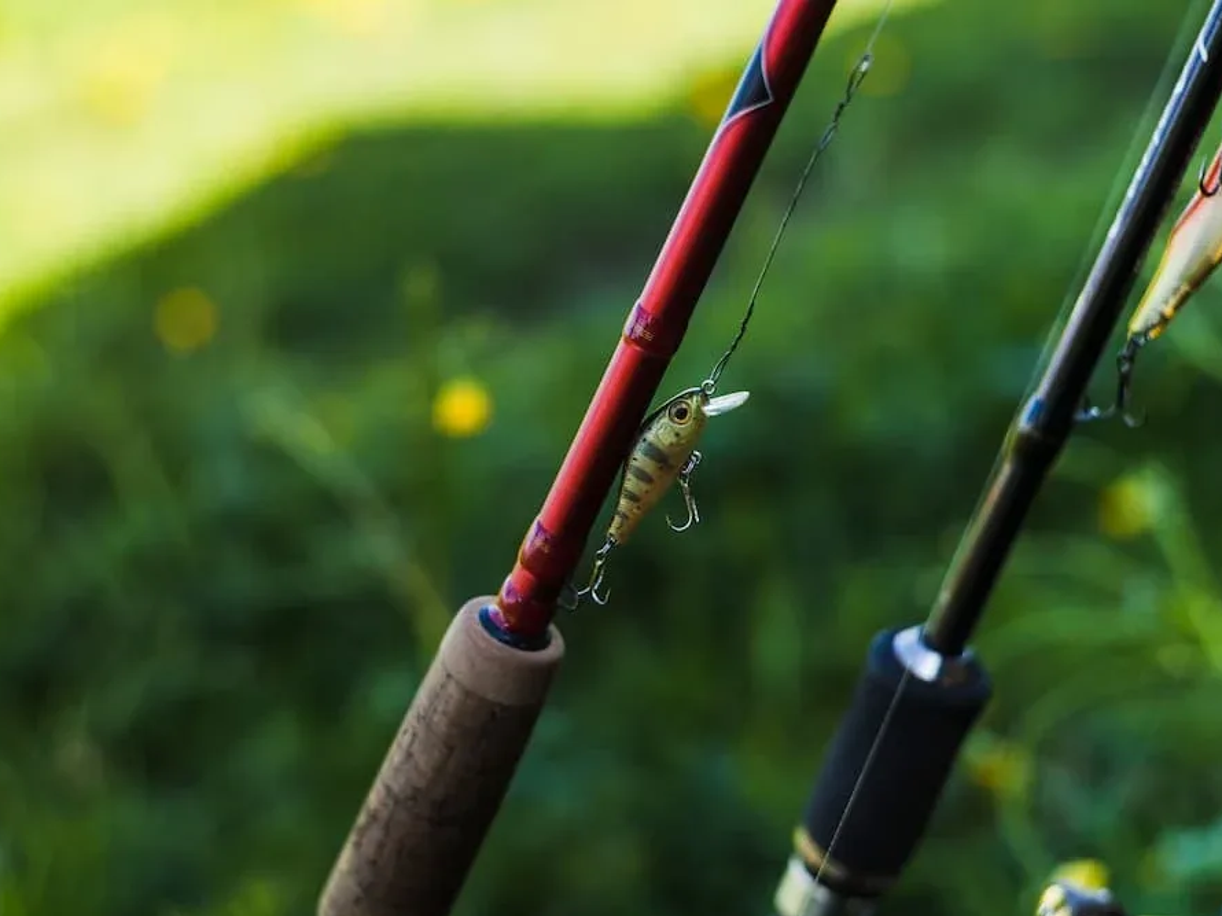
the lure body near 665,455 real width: 1.3 cm
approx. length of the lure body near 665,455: 3.7 cm
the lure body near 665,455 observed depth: 52.2 cm
